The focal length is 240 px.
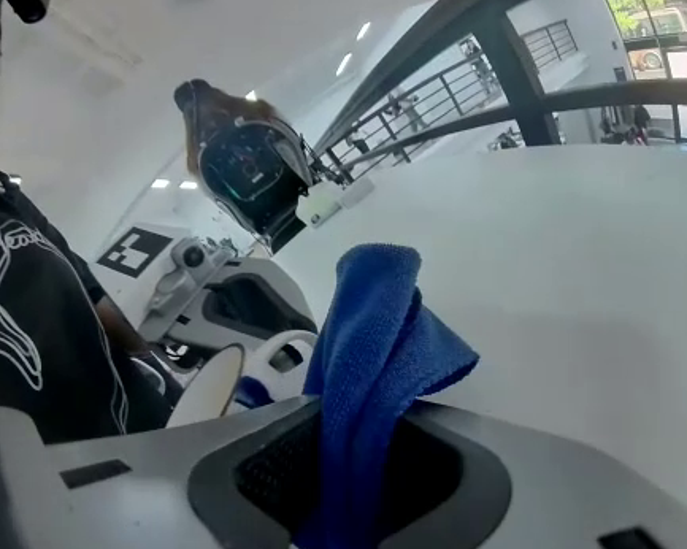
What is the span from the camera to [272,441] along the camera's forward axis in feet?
0.214

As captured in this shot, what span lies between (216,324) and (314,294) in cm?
20.6

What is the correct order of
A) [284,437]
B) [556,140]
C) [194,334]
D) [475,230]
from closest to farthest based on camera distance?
[284,437], [194,334], [475,230], [556,140]

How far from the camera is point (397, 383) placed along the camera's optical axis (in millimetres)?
81

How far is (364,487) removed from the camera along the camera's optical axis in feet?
0.242

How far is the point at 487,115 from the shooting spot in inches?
15.53

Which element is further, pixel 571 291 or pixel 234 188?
pixel 234 188

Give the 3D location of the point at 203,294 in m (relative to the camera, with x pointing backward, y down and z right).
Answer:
(-0.181, 0.015, -0.113)

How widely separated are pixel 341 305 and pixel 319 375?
0.106ft

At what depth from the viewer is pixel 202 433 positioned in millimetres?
63

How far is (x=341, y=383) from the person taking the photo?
82 mm

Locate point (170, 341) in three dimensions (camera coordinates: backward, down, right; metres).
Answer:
(-0.155, 0.049, -0.129)

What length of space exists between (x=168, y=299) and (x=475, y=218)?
1.002ft

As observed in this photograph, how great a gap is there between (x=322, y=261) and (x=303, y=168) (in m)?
0.546

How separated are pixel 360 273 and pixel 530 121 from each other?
46.9 centimetres

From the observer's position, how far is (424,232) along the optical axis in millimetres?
293

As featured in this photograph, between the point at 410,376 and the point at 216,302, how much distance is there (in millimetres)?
162

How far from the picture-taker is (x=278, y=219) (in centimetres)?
86.7

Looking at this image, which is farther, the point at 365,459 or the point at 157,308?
the point at 157,308

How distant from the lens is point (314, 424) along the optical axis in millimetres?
81

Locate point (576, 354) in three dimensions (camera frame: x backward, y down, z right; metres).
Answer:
(-0.095, 0.043, 0.128)

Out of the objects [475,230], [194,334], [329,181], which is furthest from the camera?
[329,181]

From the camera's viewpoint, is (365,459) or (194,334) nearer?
(365,459)
